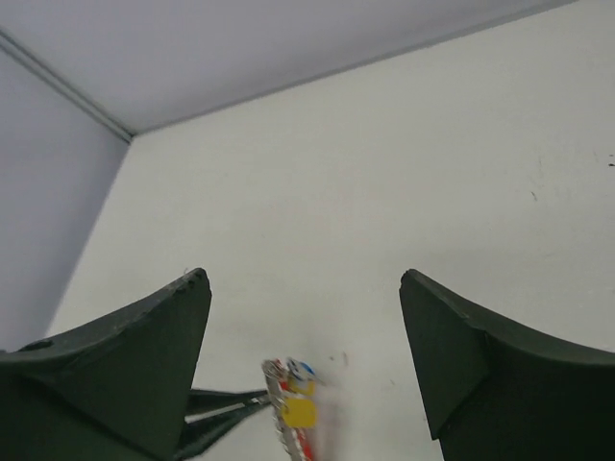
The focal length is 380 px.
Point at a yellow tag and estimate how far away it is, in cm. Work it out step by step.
Pixel: (298, 410)
Endpoints: (299, 399), (299, 426)
Size in the image = 426 − 399 = 27 px
Actual size ≈ 2.1 cm
Depth = focal length × actual size / size in the image = 380 × 2.1 / 27 = 29.6 cm
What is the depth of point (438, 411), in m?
0.109
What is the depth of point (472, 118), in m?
0.473
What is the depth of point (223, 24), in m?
0.625
